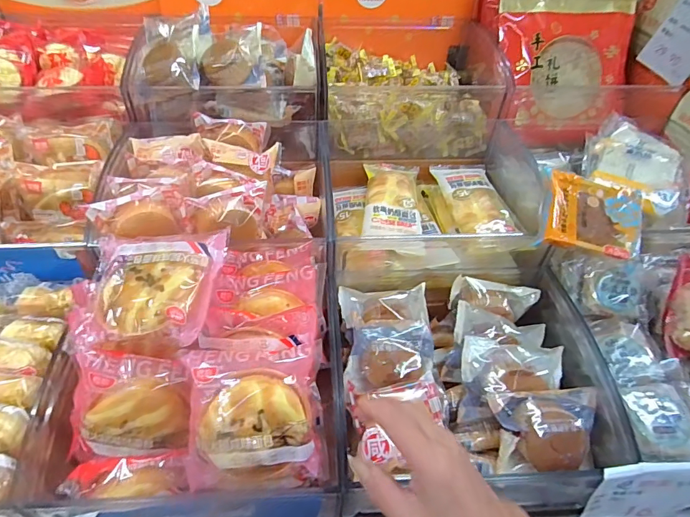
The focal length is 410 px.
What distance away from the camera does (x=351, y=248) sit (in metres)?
0.57

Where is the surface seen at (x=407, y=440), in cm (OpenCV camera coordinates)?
(4.4, 12.9, 30.3)

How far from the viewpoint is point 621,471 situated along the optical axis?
16.75 inches

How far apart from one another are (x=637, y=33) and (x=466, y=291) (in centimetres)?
63.2

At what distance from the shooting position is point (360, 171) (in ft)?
2.36

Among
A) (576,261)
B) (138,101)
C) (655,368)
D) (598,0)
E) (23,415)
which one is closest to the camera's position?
(23,415)

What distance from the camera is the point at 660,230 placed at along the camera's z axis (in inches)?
22.50

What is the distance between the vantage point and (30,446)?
1.315 feet

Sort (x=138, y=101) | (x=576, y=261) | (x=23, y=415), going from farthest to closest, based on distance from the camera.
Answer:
(x=138, y=101) → (x=576, y=261) → (x=23, y=415)

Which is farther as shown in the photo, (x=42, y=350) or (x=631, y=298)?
(x=631, y=298)

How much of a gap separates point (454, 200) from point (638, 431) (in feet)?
1.19

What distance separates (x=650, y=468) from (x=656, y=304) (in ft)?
0.69

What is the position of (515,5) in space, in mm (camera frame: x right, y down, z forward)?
(286, -427, 676)

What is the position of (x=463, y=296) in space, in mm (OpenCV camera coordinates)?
(157, 48, 559)

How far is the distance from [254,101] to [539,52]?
494mm

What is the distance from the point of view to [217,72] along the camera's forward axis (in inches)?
23.58

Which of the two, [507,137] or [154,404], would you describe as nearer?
[154,404]

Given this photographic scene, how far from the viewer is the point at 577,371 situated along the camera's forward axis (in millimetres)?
545

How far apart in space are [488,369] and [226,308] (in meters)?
0.32

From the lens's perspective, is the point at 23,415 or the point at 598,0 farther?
the point at 598,0

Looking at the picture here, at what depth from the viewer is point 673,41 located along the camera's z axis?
0.68m

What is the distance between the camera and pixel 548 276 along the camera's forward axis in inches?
22.49

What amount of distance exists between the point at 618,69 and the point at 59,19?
40.08 inches
